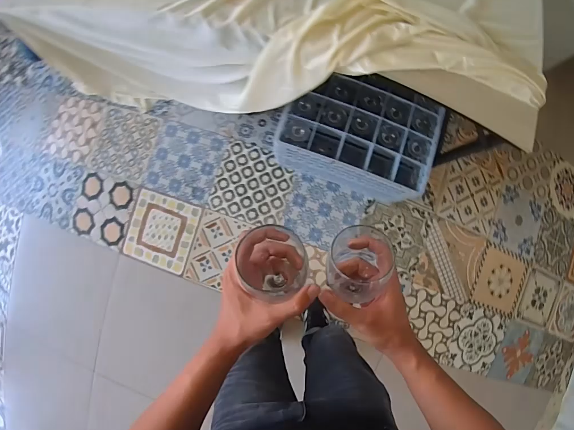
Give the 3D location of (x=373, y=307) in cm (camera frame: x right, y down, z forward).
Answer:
(10.5, 11.0, 40.2)

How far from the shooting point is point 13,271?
4.462 ft

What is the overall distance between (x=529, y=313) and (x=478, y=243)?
1.673 feet

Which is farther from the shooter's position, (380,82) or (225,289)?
(380,82)

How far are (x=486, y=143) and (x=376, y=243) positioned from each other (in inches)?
26.35

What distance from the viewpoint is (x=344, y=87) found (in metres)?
1.082

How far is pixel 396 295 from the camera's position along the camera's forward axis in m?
0.416

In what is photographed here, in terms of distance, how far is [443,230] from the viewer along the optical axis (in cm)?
140.3

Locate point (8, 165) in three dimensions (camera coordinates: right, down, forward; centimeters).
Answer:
(-145.2, -31.0, 139.6)

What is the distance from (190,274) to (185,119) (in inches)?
25.57

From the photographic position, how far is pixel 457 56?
2.170 ft

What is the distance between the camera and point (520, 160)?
144.5 centimetres

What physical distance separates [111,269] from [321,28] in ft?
4.158

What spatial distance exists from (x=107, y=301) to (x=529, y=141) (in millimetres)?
1653

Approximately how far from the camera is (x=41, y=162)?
1.407m

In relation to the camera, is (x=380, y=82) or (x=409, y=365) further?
(x=380, y=82)

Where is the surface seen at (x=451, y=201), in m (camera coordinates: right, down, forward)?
(0.715, -0.074, 1.404)

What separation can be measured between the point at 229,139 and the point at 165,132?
0.280 metres

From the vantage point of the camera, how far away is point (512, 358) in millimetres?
1375

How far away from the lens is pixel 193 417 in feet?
1.234
